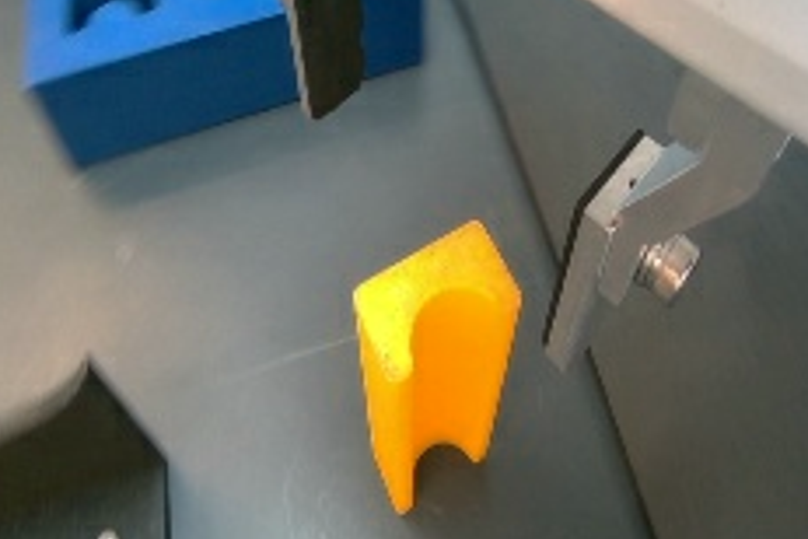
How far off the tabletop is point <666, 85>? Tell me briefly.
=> It's 2.7in up.
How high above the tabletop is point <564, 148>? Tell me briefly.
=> Its height is 1.1in.
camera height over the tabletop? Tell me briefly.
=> The camera is at 9.7in.
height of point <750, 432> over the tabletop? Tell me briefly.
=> Its height is 1.8in.
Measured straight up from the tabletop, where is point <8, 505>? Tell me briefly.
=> Its height is 0.7in.
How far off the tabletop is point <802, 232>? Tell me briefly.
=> It's 3.1in up.
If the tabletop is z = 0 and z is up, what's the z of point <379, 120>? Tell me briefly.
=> It's 0.0in up.
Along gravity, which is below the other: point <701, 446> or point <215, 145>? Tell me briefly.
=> Point <215, 145> is lower.
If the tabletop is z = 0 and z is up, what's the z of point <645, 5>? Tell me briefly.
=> Its height is 7.8in.
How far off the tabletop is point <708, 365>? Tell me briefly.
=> It's 1.7in up.
